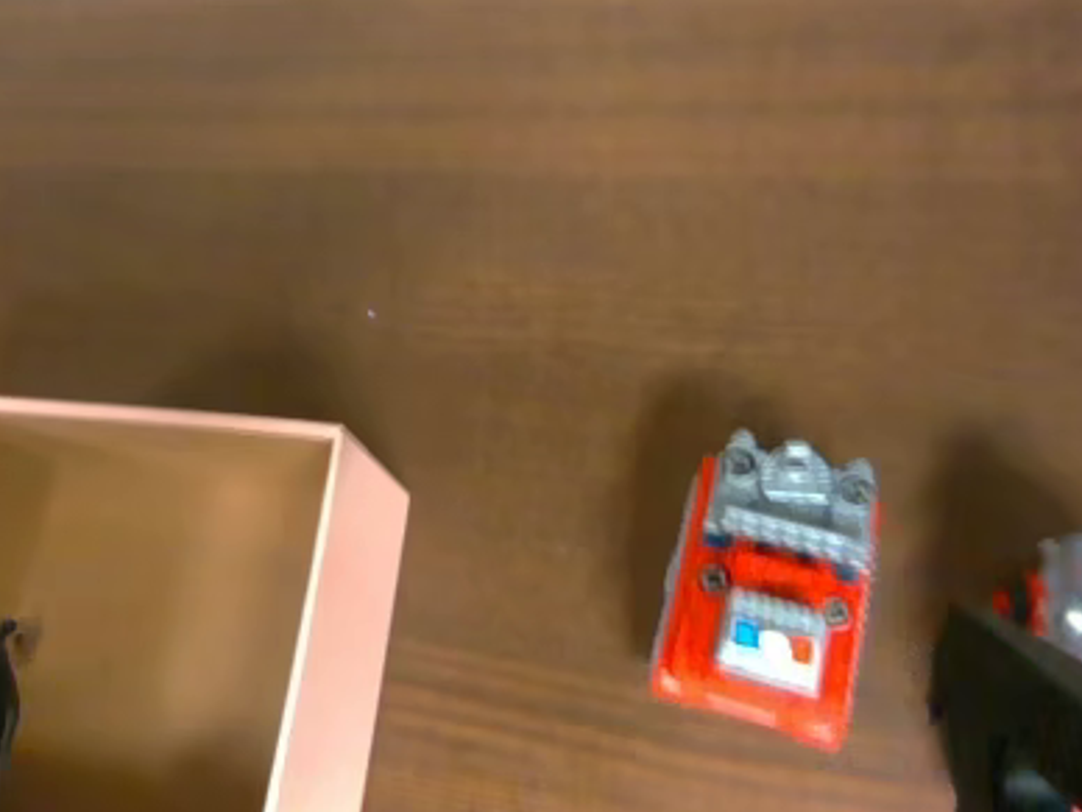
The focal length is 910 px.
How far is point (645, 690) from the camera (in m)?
0.359
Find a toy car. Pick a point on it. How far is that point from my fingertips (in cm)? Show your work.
Where the fingertips would meet: pixel (447, 664), depth ≈ 9.5 cm
Toy car: pixel (771, 570), depth ≈ 30.3 cm
Forward = object depth - fingertip depth = 30.3 - 9.5 = 20.8 cm
Right of the fingertips ≈ 10.8 cm
Down from the fingertips ≈ 4.5 cm
Distance = sqrt(forward^2 + right^2 + down^2) = sqrt(20.8^2 + 10.8^2 + 4.5^2) = 23.9 cm
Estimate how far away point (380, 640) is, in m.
0.374
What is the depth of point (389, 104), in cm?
50.6
